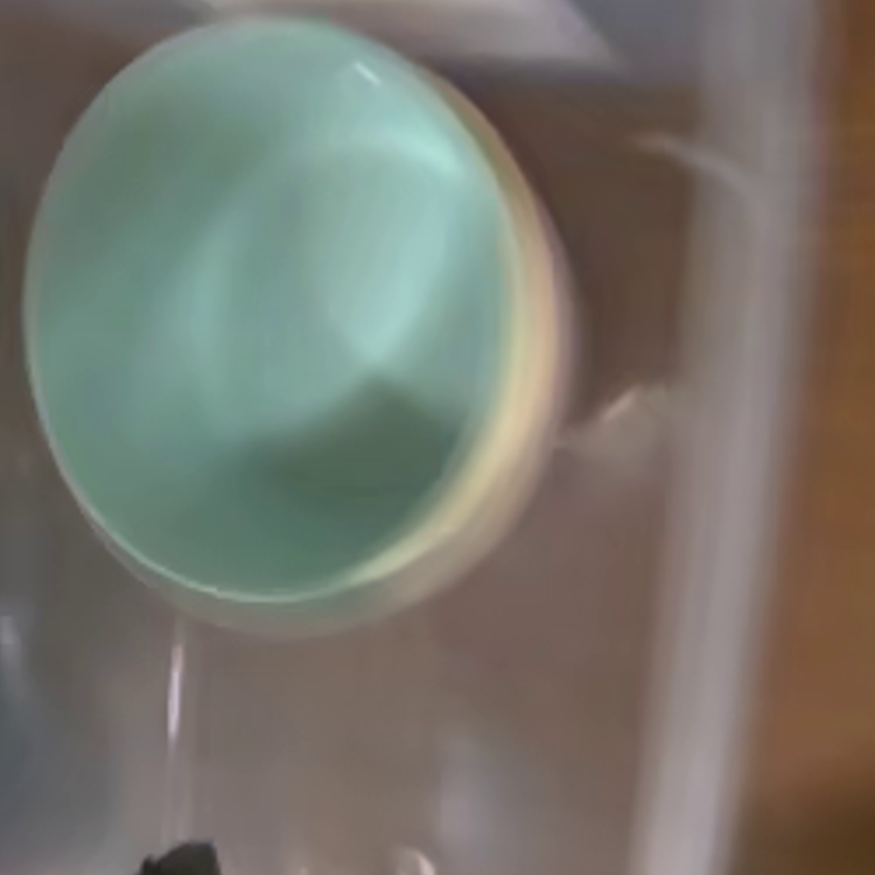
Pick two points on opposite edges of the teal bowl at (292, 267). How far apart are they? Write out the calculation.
Physical span ≈ 12.4 cm
Edge pixels: (294, 22), (294, 624)
Apparent span = 624 - 22 = 602 px
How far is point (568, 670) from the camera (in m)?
0.285
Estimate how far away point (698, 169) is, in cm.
26.2
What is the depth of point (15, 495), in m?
0.353
